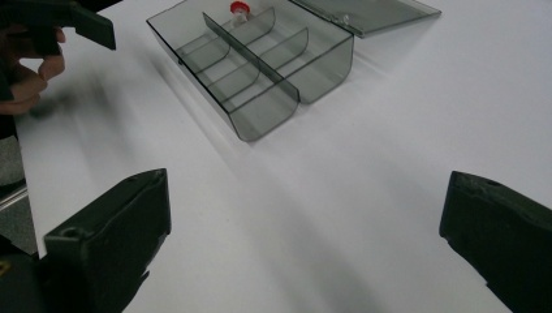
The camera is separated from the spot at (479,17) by 269 mm.
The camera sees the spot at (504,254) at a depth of 66 mm.
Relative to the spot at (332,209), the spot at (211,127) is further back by 64 mm.
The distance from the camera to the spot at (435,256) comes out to 167 mm.
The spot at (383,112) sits 231 mm from the camera.
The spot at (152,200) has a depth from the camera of 76 mm.
